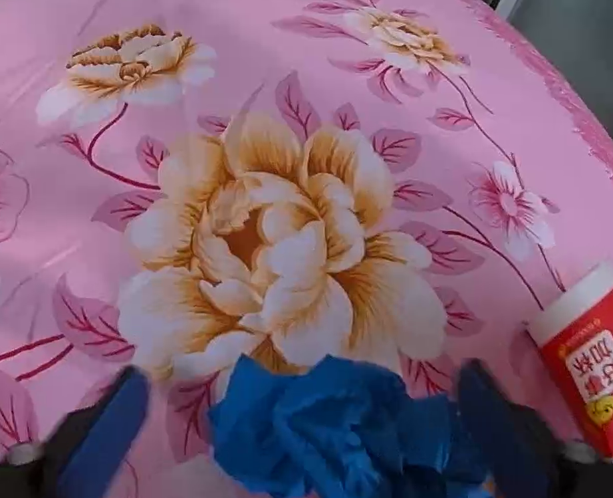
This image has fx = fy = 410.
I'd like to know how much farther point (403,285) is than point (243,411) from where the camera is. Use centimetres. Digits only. 6.0
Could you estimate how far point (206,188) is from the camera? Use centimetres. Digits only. 16.4
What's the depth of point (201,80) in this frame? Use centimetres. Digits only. 19.8
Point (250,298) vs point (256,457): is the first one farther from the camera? yes
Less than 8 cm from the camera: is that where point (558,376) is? no
